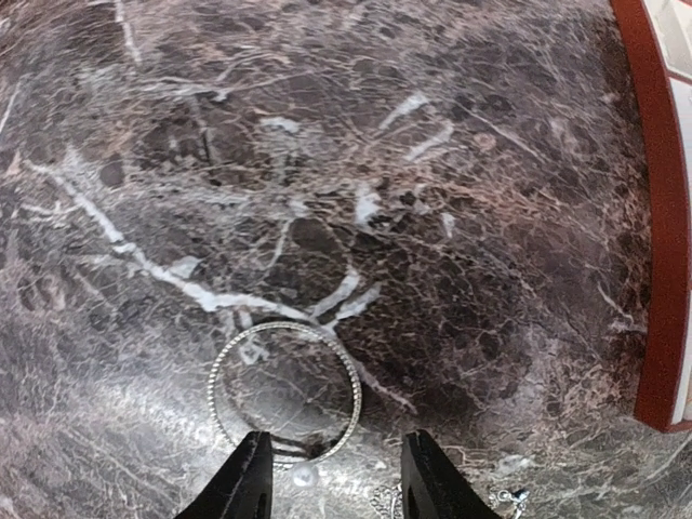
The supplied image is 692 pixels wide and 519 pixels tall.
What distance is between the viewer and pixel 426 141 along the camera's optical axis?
0.133m

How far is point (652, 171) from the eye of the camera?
4.68 inches

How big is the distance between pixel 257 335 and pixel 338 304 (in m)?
0.033

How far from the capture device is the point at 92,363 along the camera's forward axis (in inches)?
5.58

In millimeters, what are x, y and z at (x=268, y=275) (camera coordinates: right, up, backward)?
(-25, -5, -136)

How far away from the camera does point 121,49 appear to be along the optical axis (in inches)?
5.84

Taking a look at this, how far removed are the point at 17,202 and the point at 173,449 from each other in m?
0.156

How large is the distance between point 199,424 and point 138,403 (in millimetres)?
31

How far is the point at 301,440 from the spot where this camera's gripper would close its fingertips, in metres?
0.044

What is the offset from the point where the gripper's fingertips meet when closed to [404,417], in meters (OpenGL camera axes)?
(0.025, -0.007, -0.035)

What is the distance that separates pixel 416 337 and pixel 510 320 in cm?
3.7

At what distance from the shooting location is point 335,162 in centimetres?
13.5

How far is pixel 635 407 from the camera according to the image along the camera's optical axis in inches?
4.67

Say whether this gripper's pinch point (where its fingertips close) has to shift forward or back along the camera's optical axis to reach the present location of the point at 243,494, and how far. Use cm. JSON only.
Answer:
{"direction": "back", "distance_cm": 2.4}

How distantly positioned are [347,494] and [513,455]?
69 mm

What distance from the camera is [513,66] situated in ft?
0.428

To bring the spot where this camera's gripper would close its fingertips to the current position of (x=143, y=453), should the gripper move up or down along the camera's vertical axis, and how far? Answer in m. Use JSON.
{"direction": "down", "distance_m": 0.036}

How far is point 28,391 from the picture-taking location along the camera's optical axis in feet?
0.478

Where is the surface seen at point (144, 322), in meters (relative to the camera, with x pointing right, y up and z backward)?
(-0.080, -0.026, -0.140)

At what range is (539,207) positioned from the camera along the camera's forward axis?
0.127 meters

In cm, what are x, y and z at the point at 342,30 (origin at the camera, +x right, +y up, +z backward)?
(0.3, 9.8, -13.8)
